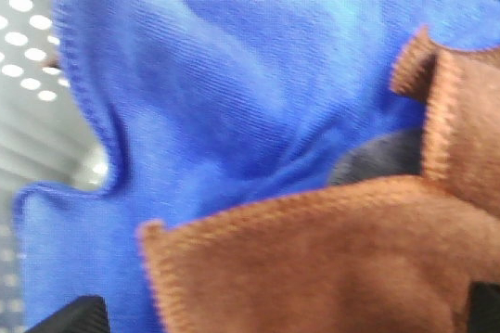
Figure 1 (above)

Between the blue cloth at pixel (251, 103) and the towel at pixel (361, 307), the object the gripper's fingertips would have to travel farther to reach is the blue cloth.
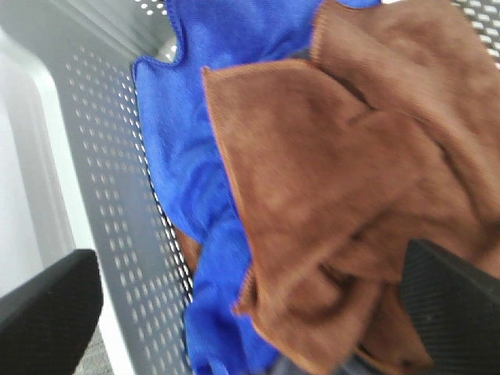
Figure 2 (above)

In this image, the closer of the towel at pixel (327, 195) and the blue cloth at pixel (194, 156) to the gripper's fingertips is the towel.
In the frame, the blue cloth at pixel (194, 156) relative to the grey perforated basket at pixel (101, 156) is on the right.
